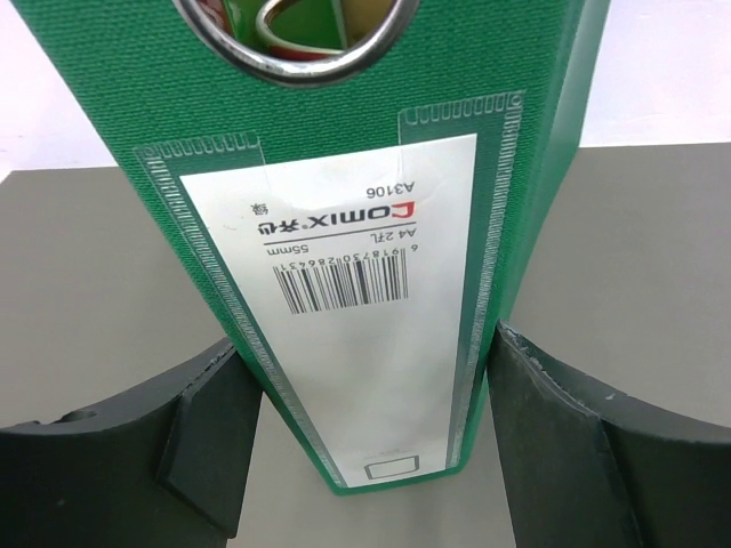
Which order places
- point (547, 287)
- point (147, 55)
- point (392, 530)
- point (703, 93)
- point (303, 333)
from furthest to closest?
point (703, 93), point (547, 287), point (392, 530), point (303, 333), point (147, 55)

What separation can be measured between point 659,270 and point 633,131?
0.455 ft

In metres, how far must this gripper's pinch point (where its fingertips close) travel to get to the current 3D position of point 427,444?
0.056

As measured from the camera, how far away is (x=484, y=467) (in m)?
0.224

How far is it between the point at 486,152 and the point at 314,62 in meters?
0.031

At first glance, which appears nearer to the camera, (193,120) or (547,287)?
(193,120)

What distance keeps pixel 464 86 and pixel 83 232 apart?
41.4 cm

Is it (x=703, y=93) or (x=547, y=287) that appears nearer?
(x=547, y=287)

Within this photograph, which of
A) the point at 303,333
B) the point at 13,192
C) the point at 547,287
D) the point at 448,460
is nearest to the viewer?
the point at 303,333

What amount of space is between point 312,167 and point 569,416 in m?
0.062

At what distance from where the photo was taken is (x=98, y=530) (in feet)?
0.212

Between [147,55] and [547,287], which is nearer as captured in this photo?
[147,55]

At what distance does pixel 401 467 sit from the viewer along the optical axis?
189 mm

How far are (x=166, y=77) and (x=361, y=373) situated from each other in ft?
0.286

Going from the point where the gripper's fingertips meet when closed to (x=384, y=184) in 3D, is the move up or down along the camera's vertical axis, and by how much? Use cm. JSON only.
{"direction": "up", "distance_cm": 3.4}

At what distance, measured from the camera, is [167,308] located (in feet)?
1.041

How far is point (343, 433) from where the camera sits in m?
0.154

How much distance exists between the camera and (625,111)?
347 mm

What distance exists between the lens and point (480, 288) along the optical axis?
0.101 m

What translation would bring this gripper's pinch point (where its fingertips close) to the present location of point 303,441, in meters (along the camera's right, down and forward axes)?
(-0.025, 0.039, 0.007)

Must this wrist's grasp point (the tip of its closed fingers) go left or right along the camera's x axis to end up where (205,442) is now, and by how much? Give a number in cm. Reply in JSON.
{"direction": "left", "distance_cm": 3.7}

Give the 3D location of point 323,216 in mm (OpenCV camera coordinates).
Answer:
(-8, -10, 79)

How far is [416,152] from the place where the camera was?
0.236 feet

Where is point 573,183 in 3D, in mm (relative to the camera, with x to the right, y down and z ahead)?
(158, -71, 346)

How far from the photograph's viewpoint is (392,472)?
192 millimetres

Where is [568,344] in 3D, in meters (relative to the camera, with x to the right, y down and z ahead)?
(0.116, 0.041, 0.261)

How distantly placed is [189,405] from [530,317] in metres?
0.231
